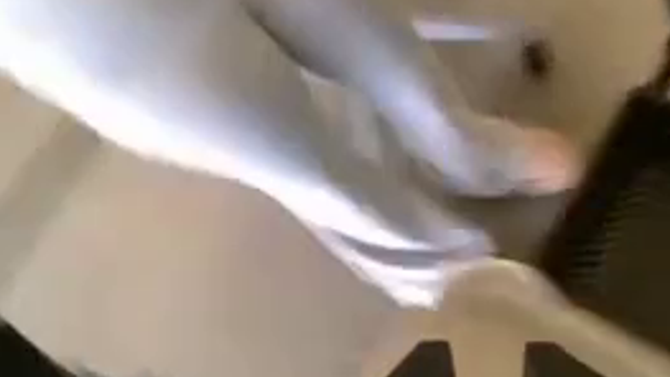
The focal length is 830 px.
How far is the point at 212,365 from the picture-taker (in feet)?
5.308

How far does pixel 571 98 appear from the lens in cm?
143.8

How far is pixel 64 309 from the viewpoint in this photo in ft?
6.088

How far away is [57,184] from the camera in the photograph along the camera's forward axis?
204.2 cm

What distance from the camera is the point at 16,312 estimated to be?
6.284ft

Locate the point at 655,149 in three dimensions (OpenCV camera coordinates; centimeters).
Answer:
(16.7, -2.0, 41.8)

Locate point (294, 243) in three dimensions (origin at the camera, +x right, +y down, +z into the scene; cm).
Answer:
(-7.7, 11.1, 165.9)

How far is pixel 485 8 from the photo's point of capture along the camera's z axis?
161.5 cm

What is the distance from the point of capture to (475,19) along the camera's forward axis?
1.613 metres

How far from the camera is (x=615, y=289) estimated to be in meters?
0.410

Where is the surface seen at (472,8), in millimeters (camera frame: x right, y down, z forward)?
(273, -350, 1629)

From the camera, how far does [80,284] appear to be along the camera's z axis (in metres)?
1.864
